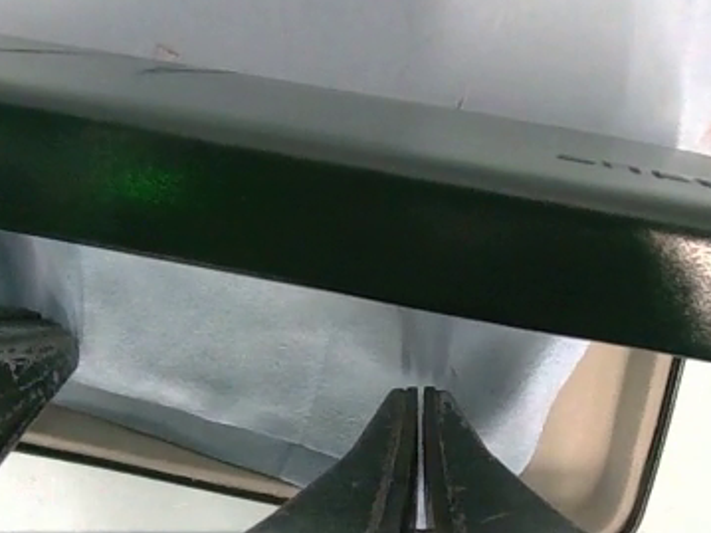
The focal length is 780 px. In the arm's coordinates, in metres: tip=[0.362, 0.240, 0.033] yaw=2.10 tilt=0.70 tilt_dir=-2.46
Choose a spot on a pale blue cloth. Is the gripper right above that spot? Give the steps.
Pale blue cloth: pixel (260, 375)
Going straight down, the gripper lands at: (428, 387)
Gap right in the image ≈ -0.036 m
Gap up in the image ≈ 0.002 m
Image right, in the arm's axes = (cos(yaw), sin(yaw)) = (cos(2.10), sin(2.10)) = (-0.505, 0.863)
Image up, in the arm's axes = (-sin(yaw), cos(yaw)) = (-0.863, -0.505)
Move = gap right * image right + gap up * image up = -0.036 * (-0.505, 0.863) + 0.002 * (-0.863, -0.505) = (0.016, -0.032) m
Goal = tip + move = (0.362, 0.240) + (0.016, -0.032) = (0.378, 0.208) m
Distance to move = sqrt(0.016^2 + (-0.032)^2) = 0.036 m
Lined up (within 0.02 m)? 0.036 >= 0.02, so no
